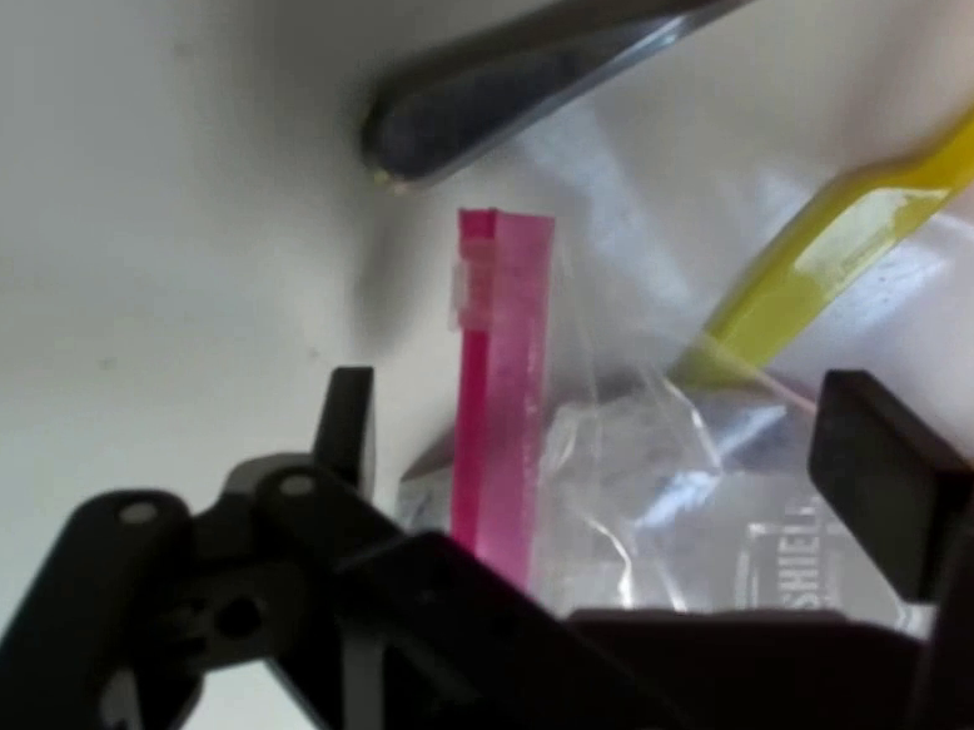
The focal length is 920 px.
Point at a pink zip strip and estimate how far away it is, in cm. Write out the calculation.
Pixel: (502, 381)
Opposite edges: (458, 397), (540, 400)
Apparent size = √((540 - 458)² + (400 - 397)²) = 82 px
Actual size ≈ 1.3 cm
Distance = focal length · actual size / apparent size = 920 · 1.3 / 82 = 14.6 cm
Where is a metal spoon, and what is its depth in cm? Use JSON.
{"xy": [565, 61], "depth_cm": 15.3}
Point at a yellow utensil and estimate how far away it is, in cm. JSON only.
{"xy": [865, 219], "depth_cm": 20.2}
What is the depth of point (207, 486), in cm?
16.6
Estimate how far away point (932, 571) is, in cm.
12.8
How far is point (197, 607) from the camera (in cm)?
11.1
